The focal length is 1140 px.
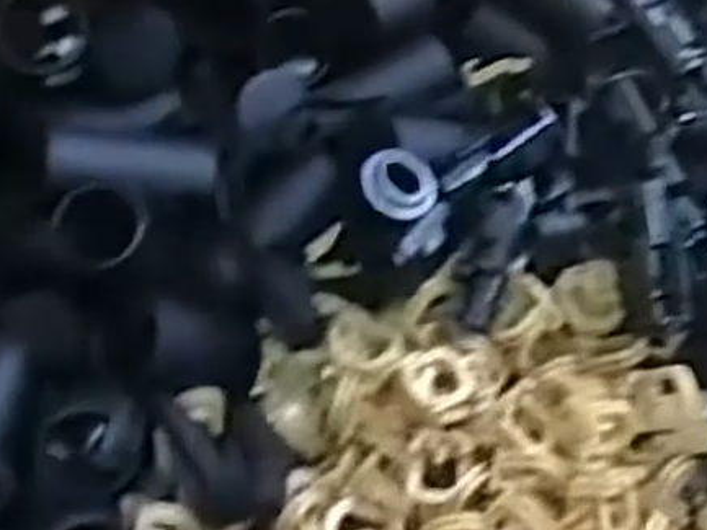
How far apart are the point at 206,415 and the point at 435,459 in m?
0.089

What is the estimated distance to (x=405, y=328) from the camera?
0.408 m

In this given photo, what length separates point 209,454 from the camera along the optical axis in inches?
15.78

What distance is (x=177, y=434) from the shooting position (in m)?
0.405

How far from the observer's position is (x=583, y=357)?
39.7cm

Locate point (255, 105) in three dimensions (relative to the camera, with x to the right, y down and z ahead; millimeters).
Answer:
(-36, -60, 429)

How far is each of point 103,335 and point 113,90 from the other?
0.306 ft

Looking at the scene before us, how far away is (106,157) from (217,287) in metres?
0.061

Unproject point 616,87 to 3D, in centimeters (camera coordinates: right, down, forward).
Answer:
(10.1, -6.8, 42.7)

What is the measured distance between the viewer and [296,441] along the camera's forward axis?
0.410 m

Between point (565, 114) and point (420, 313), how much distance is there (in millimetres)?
101

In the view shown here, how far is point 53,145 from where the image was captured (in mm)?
394

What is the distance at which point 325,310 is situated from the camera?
16.78 inches

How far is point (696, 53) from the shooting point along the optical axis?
456mm

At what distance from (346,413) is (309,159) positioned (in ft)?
0.337

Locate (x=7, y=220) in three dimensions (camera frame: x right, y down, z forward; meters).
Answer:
(-0.122, -0.016, 0.416)

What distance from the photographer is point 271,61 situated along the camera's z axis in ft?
1.486

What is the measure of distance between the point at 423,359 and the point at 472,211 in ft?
0.215
